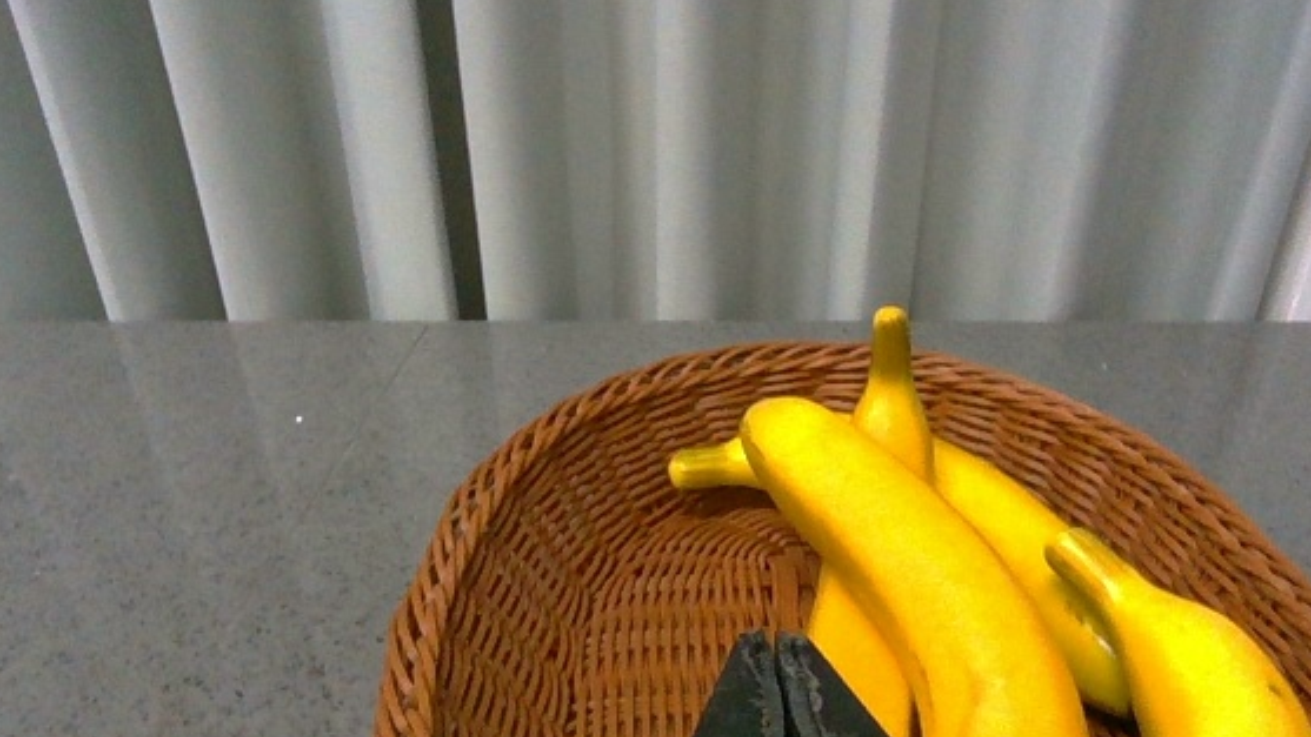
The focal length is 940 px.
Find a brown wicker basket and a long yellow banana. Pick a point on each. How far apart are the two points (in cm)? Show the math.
Brown wicker basket: pixel (580, 599), depth ≈ 34.3 cm
Long yellow banana: pixel (994, 686), depth ≈ 22.4 cm
Gap in the image plane ≈ 11.0 cm
Depth gap = 34.3 − 22.4 = 11.9 cm
Total distance = √(gap in the image plane² + depth gap²) = √(11.0² + 11.9²) = 16.2 cm
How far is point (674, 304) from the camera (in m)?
0.627
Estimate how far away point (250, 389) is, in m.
0.531
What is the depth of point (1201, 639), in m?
0.248
